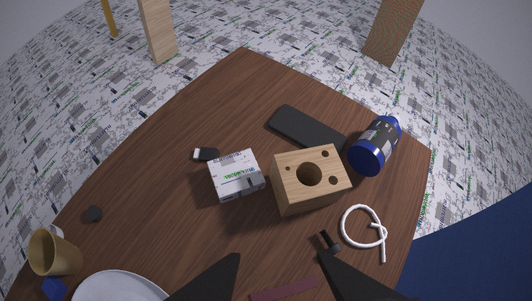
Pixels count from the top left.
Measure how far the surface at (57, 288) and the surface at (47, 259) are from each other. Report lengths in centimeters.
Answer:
4.9 centimetres
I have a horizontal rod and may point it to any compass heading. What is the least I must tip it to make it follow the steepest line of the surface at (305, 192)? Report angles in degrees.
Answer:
0°
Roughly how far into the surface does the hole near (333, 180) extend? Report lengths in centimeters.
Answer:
1.1 centimetres
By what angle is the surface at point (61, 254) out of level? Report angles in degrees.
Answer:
82°
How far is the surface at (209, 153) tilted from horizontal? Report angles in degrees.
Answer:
0°
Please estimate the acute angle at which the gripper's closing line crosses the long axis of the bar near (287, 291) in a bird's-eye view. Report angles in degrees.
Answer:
16°
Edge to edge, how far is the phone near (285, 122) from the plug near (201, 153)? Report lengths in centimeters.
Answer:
10.1 centimetres
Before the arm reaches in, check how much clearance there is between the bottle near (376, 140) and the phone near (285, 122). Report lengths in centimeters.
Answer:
1.4 centimetres
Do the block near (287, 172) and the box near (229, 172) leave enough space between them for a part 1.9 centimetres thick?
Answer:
no
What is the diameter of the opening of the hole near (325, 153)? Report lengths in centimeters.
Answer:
1.2 centimetres
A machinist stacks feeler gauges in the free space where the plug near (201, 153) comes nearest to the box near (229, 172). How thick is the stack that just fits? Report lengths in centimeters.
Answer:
0.8 centimetres
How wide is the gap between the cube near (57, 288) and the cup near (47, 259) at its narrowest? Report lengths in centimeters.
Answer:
1.9 centimetres
